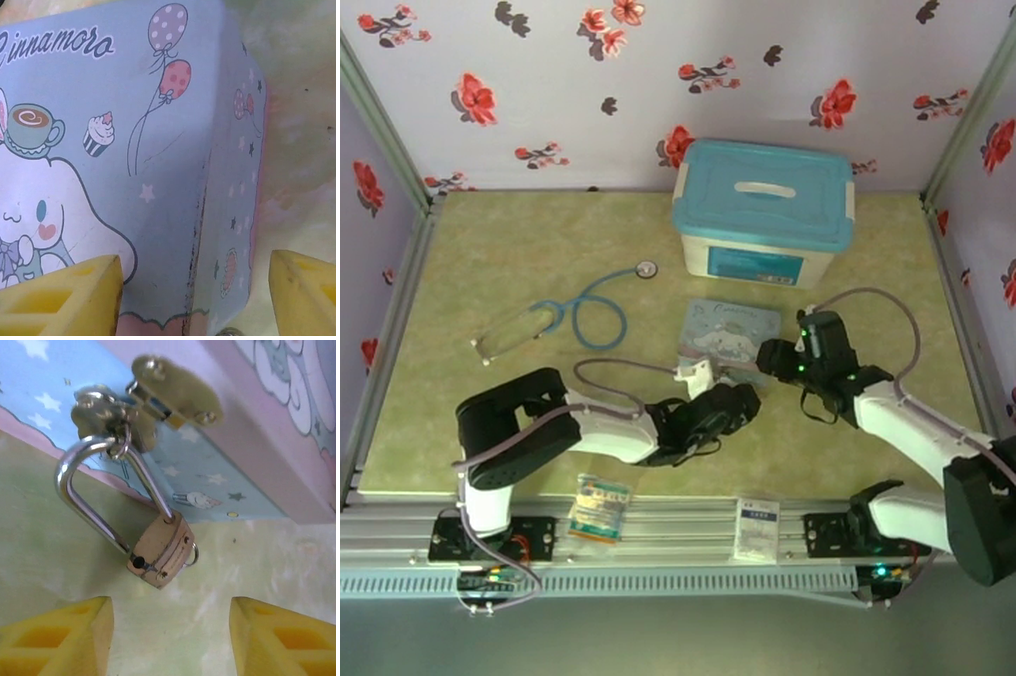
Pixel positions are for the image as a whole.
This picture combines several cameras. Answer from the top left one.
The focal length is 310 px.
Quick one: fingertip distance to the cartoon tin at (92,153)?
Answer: approximately 5.4cm
